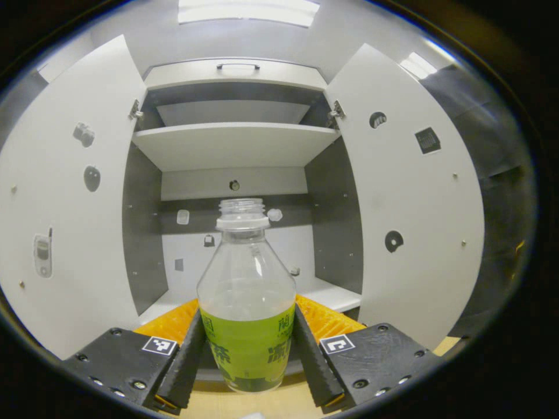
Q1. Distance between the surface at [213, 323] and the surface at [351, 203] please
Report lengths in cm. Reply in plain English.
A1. Measured in 3D, the distance from the surface at [213, 323] to the surface at [351, 203] is 38.4cm.

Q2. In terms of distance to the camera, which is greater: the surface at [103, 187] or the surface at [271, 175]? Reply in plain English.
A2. Of the surface at [103, 187] and the surface at [271, 175], the one sitting further away is the surface at [271, 175].

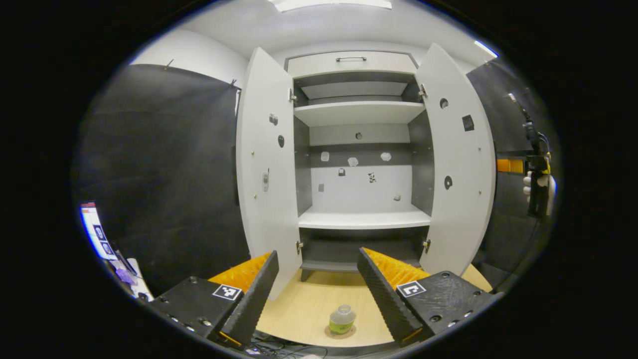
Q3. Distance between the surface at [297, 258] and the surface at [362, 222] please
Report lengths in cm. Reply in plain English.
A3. Measured in 3D, the distance from the surface at [297, 258] to the surface at [362, 222] is 26.1cm.

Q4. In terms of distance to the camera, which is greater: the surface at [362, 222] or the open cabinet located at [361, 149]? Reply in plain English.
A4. Of the surface at [362, 222] and the open cabinet located at [361, 149], the one sitting further away is the open cabinet located at [361, 149].

